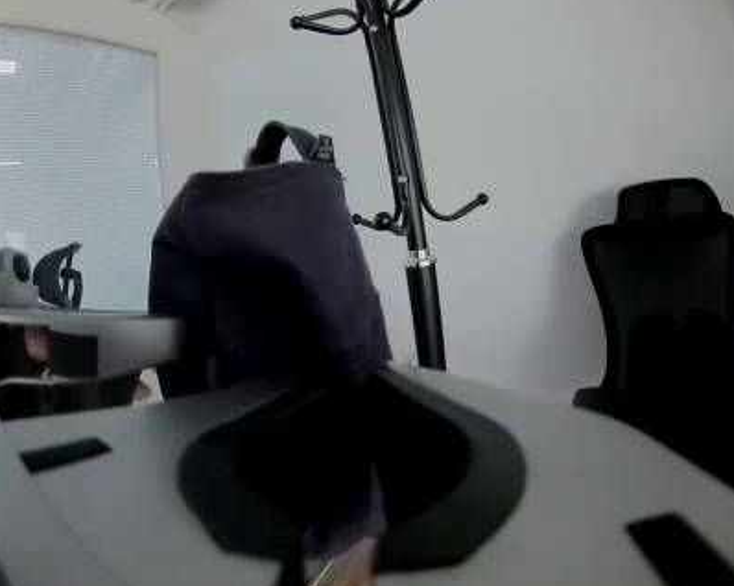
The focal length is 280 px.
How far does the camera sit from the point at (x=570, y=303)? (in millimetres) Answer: About 888 millimetres from the camera.
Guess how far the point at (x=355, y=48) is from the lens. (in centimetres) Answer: The camera is 87.6 centimetres from the point at (x=355, y=48).
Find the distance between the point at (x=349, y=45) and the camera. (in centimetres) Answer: Estimated at 88.0 centimetres.
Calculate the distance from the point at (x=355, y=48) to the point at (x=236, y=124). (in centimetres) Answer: They're about 80.9 centimetres apart.
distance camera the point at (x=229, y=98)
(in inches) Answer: It's roughly 48.8 inches from the lens.
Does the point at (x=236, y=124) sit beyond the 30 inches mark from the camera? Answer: yes
